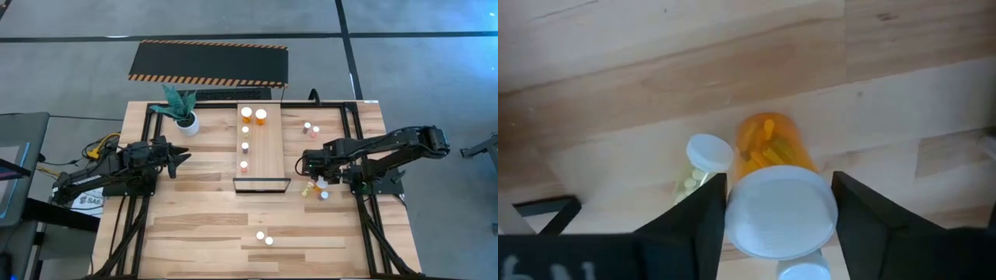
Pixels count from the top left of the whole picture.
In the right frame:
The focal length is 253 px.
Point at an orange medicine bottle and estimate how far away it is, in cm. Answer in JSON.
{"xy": [770, 144], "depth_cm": 12.2}
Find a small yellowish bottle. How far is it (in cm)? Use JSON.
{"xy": [693, 175], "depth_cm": 17.0}
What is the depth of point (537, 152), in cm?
16.7
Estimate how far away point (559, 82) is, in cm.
14.4
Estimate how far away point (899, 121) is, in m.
0.157
